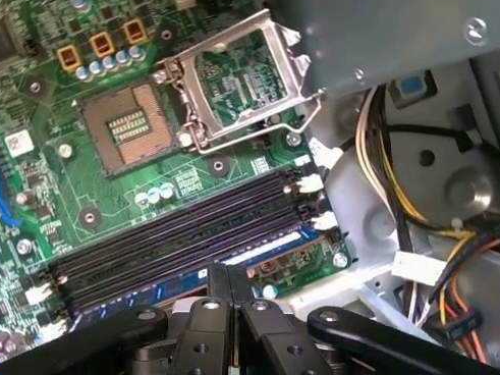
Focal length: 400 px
gripper opening for the bare CPU socket: 0.04m
the bare CPU socket depth (from camera): 0.22m
